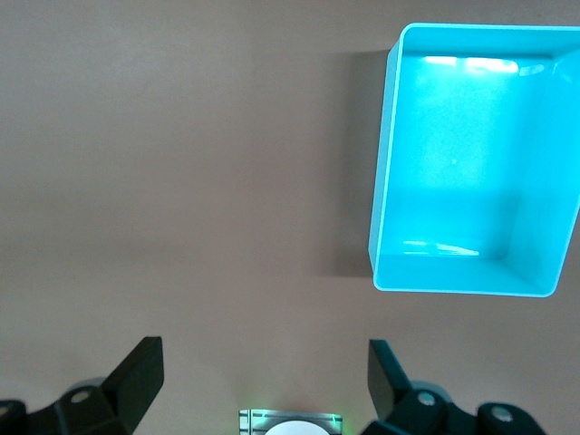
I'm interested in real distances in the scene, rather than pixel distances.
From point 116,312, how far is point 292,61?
0.506 m

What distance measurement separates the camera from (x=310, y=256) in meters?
0.564

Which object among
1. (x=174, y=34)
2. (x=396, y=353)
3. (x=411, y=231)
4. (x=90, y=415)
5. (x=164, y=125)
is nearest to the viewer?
(x=90, y=415)

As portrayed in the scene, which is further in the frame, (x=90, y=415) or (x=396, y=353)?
(x=396, y=353)

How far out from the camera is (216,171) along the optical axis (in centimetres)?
52.9

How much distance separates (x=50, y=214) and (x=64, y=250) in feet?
0.209

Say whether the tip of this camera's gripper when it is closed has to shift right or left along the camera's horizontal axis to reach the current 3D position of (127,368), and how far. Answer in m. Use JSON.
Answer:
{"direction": "left", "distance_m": 0.047}

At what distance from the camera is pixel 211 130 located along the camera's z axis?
1.677 feet

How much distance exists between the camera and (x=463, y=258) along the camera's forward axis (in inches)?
21.63

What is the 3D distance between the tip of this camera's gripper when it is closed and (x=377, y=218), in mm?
347

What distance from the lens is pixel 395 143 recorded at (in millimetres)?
507

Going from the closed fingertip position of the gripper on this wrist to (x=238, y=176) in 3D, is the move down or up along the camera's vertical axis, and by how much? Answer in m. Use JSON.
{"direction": "up", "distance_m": 0.124}

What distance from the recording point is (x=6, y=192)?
1.808ft

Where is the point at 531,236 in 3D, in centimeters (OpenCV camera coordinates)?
(34.0, 2.6, 49.4)

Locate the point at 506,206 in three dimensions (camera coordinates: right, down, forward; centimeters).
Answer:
(32.3, -1.9, 52.5)

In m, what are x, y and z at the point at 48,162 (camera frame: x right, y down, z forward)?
(-0.375, -0.087, 0.535)

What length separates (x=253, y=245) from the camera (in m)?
0.562

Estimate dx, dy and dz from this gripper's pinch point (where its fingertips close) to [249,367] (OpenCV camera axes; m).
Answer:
(-0.066, 0.210, 0.469)

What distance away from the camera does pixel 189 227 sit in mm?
557

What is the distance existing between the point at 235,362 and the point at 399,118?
49.6cm

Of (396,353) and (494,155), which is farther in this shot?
(396,353)

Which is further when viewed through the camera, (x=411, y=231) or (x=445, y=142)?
(x=411, y=231)

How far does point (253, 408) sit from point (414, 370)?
0.308 metres

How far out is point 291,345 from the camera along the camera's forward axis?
0.616 metres

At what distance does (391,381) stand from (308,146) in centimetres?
42.9

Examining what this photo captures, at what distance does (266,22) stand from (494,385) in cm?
70.7

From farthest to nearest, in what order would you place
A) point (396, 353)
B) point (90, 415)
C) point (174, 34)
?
point (396, 353) > point (174, 34) > point (90, 415)
